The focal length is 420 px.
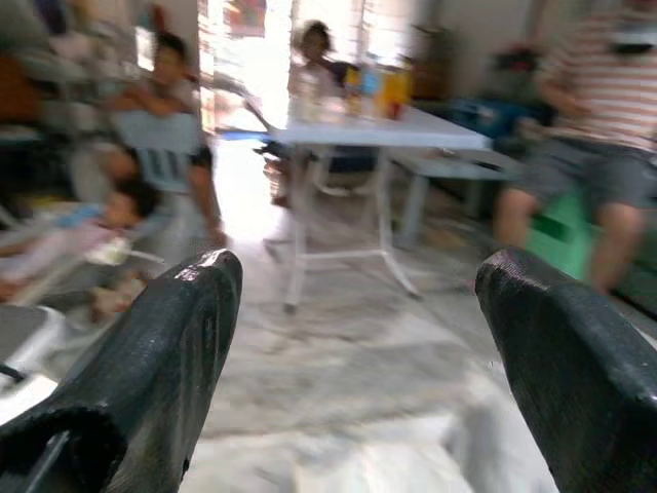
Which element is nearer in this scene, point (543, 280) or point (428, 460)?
point (543, 280)

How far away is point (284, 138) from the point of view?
1.197 m

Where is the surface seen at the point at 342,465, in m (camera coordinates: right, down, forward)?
(0.036, 0.570, 1.054)

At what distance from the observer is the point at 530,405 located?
0.258 ft

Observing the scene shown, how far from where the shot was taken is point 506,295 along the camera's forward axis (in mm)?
87

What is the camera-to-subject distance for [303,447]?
1090 mm

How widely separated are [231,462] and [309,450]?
0.200 metres

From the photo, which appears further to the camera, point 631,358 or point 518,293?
point 518,293

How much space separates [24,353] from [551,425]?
0.972 m

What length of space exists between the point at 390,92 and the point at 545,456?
1.511 meters

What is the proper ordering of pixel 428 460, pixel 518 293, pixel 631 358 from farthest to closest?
pixel 428 460 → pixel 518 293 → pixel 631 358

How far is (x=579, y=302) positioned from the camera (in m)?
0.069

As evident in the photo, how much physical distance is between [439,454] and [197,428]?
120.0 centimetres

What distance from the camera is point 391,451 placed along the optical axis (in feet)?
3.613

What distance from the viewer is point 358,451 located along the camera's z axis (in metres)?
1.094

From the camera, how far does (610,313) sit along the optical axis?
0.223 feet

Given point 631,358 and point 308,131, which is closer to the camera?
point 631,358

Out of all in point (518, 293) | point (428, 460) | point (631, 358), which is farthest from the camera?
point (428, 460)

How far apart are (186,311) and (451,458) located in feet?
3.999

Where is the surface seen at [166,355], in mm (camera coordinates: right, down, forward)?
(-24, 17, 61)

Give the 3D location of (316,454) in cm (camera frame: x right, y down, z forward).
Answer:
(-3.0, 55.2, 107.6)

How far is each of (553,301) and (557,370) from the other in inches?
0.45

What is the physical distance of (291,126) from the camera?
1223 mm
